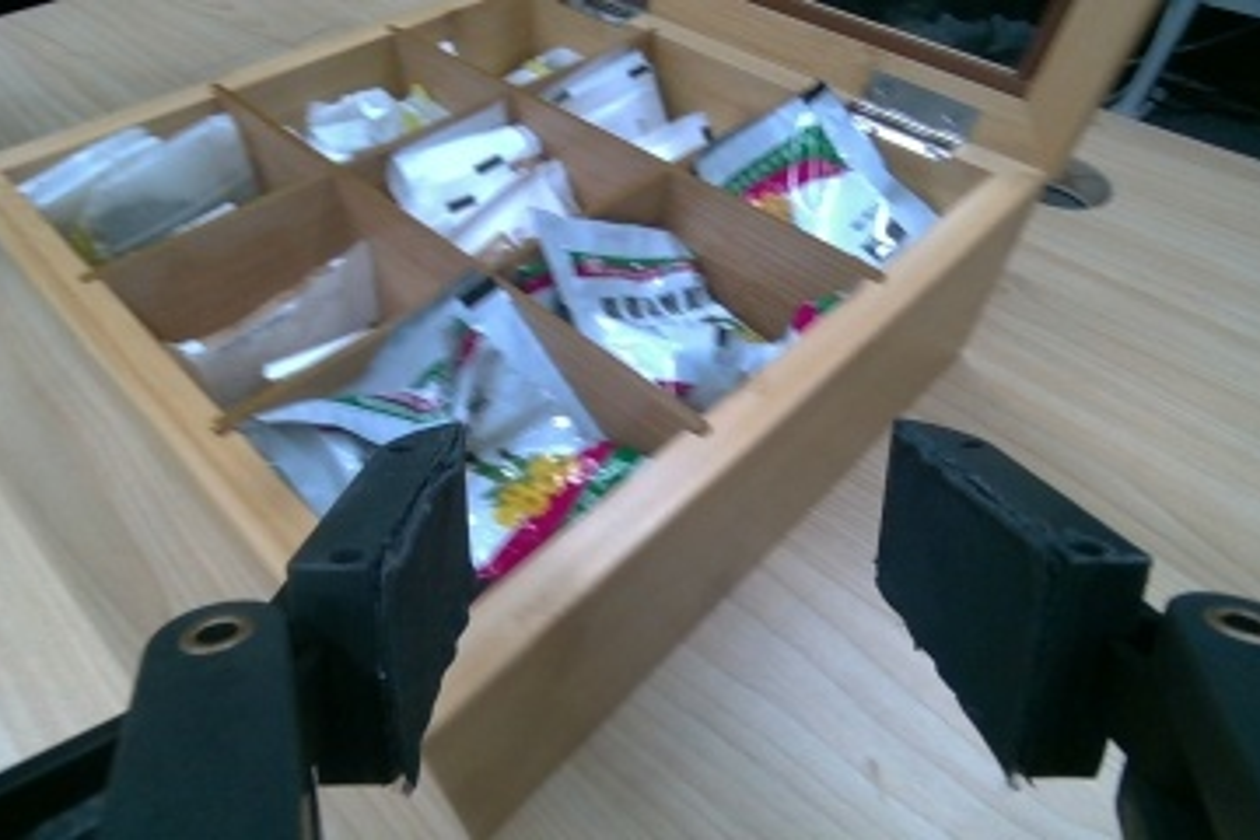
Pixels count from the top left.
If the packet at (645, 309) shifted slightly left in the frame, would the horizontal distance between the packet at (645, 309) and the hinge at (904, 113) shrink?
no
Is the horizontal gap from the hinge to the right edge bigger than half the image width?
no
